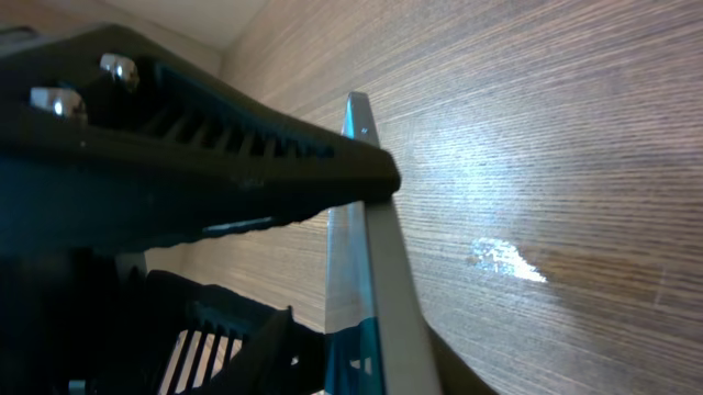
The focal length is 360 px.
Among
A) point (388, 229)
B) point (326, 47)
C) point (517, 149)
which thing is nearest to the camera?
point (388, 229)

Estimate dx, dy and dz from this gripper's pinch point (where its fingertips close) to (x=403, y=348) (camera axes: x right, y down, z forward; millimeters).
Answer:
(8, -13, -44)

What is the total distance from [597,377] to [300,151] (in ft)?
0.551

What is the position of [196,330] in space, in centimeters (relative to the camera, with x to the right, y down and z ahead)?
(-5.6, 4.9, 13.0)

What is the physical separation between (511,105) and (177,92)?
0.191 m

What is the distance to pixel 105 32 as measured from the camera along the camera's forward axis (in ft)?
0.249

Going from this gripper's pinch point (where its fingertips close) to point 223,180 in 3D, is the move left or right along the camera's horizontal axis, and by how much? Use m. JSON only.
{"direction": "left", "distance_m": 0.019}

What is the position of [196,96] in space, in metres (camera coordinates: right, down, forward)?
(-0.034, -0.022, 0.079)

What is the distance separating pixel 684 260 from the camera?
138mm

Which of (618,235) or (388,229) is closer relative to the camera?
(388,229)

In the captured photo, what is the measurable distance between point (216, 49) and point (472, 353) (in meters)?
0.814

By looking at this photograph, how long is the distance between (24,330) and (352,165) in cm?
7.9

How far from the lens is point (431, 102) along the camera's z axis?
0.265 meters

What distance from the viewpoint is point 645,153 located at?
15.5 cm

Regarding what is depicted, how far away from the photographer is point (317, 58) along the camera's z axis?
0.431 metres

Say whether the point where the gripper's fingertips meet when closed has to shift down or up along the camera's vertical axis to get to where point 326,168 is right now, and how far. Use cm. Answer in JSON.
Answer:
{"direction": "up", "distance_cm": 4.0}

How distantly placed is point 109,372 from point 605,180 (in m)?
0.209

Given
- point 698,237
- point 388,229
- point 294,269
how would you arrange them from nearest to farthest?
1. point 388,229
2. point 698,237
3. point 294,269

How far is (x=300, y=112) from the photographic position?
17.45 inches

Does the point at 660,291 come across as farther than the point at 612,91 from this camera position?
No

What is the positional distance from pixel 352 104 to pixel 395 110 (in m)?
0.179

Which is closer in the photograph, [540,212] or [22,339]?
[22,339]

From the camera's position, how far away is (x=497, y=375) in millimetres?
187

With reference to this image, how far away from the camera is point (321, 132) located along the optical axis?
0.250ft

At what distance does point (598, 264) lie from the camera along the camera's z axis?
0.528ft

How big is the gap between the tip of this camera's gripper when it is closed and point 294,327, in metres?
0.035

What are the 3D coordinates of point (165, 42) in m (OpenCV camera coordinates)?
(-0.386, -0.326, 0.747)
